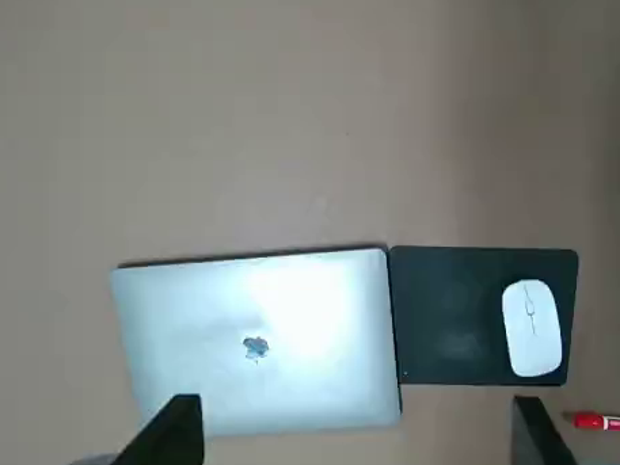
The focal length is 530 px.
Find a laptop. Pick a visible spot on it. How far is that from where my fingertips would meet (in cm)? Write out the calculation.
Where the fingertips would meet: pixel (361, 403), depth: about 15.6 cm
Laptop: pixel (282, 343), depth: about 59.3 cm
Ahead = object depth - fingertip depth = 59.3 - 15.6 = 43.7 cm
Right of the fingertips: about -11.1 cm
Down from the fingertips: about 7.5 cm
Straight-line distance = sqrt(ahead^2 + right^2 + down^2) = sqrt(43.7^2 + (-11.1)^2 + 7.5^2) = 45.7 cm
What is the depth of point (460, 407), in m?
0.616
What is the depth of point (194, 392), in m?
0.608
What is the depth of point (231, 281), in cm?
57.9
